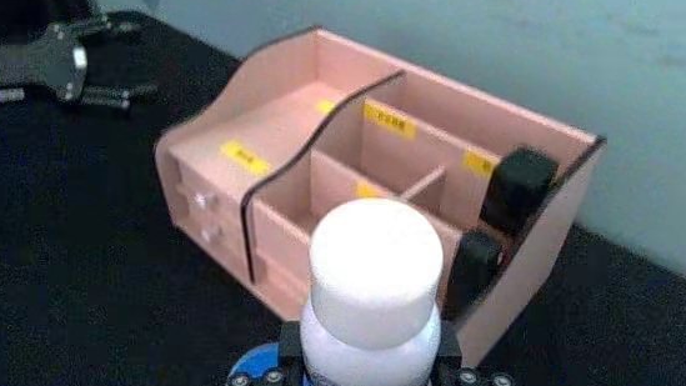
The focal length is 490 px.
1. How wide is the white cap at [376, 250], so I know how far to open the claw?
a) 7 mm
b) 31 mm
c) 14 mm
d) 3 mm
b
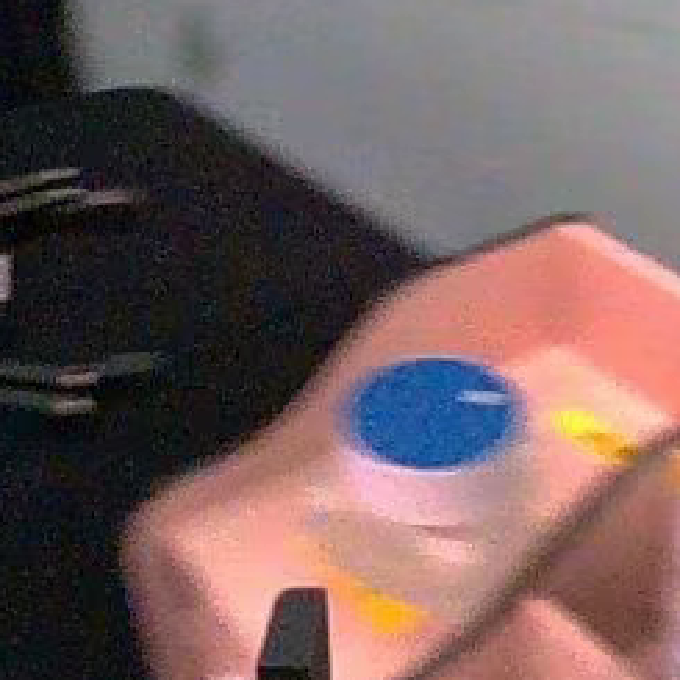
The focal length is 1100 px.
2. How wide is the blue lid at [434, 414], so I know how far to open the claw?
a) 18 mm
b) 49 mm
c) 29 mm
b
